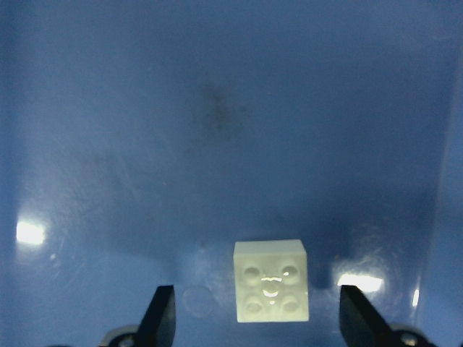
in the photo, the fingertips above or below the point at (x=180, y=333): above
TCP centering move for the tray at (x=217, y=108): left: 2.0 cm, up: 8.8 cm
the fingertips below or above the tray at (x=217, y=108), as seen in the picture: below
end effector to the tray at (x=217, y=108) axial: 1.0 cm
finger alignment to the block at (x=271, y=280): right: 0.5 cm, up: 1.2 cm
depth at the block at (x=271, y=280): 14.9 cm
